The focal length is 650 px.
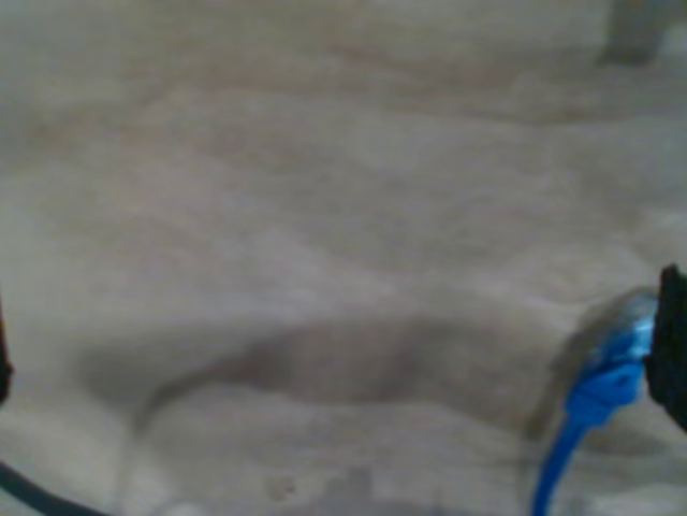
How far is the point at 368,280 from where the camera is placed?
214 mm

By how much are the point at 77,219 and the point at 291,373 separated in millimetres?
93

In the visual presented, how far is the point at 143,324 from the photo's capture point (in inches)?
9.48

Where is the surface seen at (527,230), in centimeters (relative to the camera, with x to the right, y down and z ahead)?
(5.4, -0.9, 18.9)

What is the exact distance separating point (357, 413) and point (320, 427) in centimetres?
1.8

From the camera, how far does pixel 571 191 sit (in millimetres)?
179

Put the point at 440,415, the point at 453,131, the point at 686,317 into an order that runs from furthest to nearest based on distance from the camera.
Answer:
the point at 440,415 → the point at 453,131 → the point at 686,317

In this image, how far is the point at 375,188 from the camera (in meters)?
0.189

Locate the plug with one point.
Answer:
(612, 371)

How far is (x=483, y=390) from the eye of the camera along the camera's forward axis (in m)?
0.238

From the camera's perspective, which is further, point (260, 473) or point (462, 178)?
point (260, 473)

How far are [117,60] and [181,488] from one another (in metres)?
0.195

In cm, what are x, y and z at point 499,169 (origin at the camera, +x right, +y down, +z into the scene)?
(4.3, -2.5, 17.8)

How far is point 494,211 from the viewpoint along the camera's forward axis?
0.187m

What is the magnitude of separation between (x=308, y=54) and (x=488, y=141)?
0.052 metres

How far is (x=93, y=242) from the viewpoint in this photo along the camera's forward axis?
0.219 m

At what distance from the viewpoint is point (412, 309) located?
218 millimetres

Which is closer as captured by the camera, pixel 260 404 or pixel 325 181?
pixel 325 181
